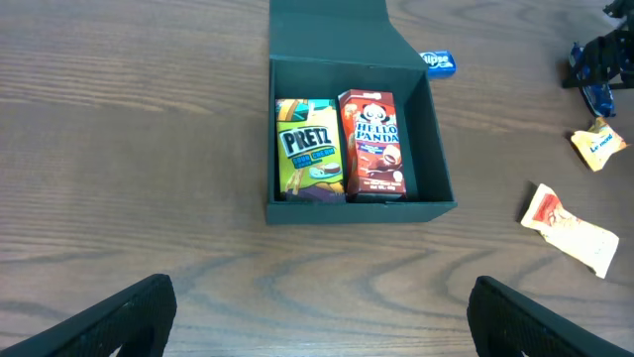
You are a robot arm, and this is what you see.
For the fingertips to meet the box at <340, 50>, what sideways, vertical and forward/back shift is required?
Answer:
2.7 cm right, 4.0 cm up, 37.4 cm forward.
